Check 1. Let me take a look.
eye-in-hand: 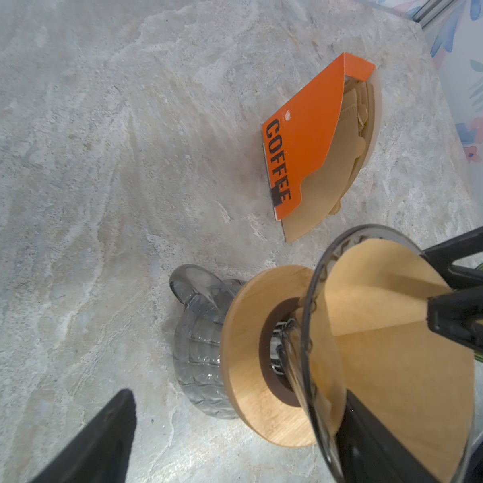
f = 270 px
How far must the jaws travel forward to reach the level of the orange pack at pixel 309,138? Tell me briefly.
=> The orange pack at pixel 309,138: 221 millimetres.
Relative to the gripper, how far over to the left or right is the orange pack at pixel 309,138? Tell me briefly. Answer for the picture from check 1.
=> 74 millimetres right or so.
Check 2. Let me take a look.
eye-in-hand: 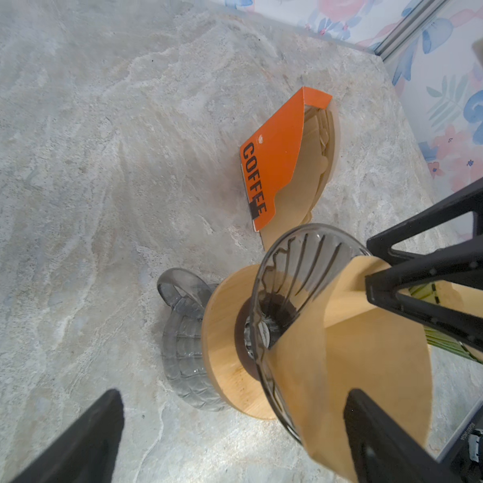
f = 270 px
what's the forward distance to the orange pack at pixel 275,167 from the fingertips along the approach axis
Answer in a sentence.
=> The orange pack at pixel 275,167 is 255 millimetres ahead.
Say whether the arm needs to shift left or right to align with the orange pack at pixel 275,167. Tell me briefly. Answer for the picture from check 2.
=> Should be right.
